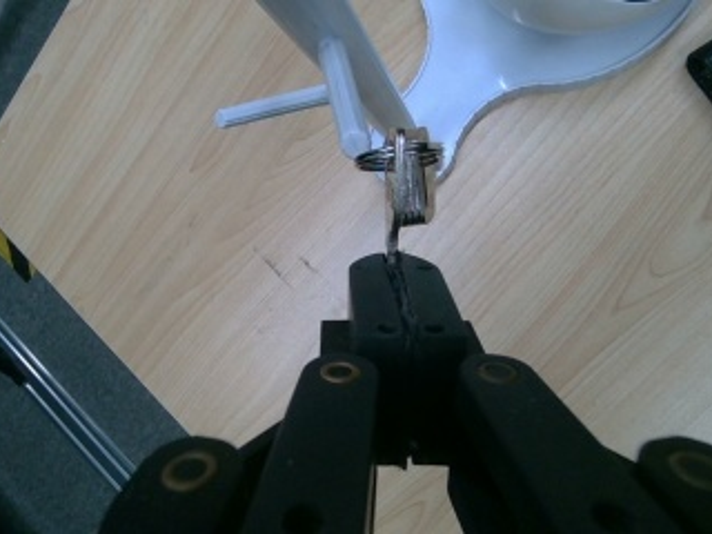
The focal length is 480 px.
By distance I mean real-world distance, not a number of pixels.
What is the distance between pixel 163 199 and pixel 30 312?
1.126 meters

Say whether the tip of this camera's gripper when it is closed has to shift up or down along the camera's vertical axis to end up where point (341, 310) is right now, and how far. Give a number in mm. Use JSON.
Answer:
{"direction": "down", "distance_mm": 23}

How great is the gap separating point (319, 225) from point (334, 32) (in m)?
0.208

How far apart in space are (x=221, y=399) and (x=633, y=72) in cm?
35.6

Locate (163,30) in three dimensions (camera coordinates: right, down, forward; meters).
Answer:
(-0.151, -0.185, 0.371)

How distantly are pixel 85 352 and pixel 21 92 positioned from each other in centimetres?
95.5

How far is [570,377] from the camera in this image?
1.006ft

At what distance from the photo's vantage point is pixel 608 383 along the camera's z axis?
11.87 inches

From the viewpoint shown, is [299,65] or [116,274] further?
[116,274]

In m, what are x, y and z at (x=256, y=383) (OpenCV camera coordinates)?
(-0.075, 0.088, 0.362)

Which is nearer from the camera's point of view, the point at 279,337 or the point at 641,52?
the point at 641,52

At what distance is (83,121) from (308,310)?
249 mm

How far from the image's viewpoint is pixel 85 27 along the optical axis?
389 millimetres

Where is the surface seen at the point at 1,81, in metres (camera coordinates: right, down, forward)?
(-0.934, -0.489, 1.230)

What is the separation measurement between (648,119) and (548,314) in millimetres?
131

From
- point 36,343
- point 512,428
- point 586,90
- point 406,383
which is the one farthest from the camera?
point 36,343

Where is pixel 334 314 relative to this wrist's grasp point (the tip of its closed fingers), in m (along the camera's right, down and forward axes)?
(-0.021, 0.027, 0.231)

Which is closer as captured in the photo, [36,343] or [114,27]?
[114,27]

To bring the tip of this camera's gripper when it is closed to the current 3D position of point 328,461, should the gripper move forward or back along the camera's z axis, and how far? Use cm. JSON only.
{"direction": "back", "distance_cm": 5.7}

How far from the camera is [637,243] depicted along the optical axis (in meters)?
0.295

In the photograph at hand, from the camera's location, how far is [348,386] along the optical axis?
73 millimetres

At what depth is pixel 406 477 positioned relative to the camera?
33.5 cm

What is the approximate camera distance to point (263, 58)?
35.1cm

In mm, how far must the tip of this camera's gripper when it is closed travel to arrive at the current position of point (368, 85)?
102

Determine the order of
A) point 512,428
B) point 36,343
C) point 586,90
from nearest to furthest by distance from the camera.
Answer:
1. point 512,428
2. point 586,90
3. point 36,343

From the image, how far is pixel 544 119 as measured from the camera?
1.004 feet

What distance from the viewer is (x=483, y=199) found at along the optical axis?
1.038 feet
